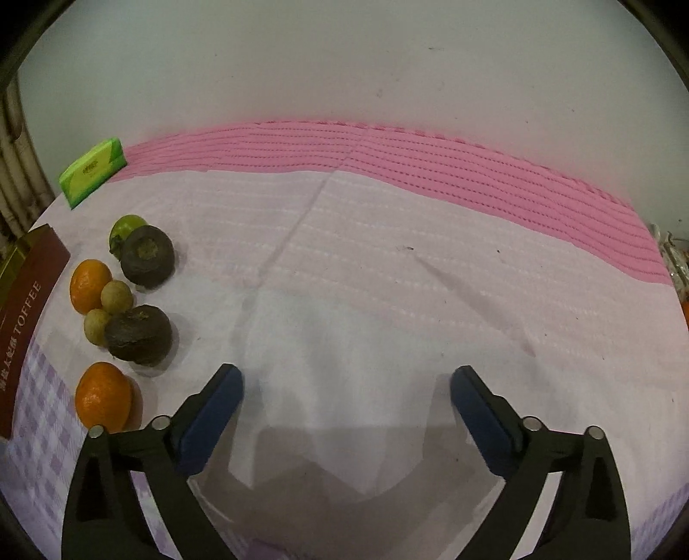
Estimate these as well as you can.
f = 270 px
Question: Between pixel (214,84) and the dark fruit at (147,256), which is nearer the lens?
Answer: dark fruit at (147,256)

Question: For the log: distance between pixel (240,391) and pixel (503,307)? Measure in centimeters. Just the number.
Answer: 15

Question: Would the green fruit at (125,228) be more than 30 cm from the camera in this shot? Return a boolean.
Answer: false

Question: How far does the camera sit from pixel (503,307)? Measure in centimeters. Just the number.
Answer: 14

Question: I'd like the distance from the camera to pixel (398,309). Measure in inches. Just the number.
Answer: 5

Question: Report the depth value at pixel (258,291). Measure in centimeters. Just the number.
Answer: 14

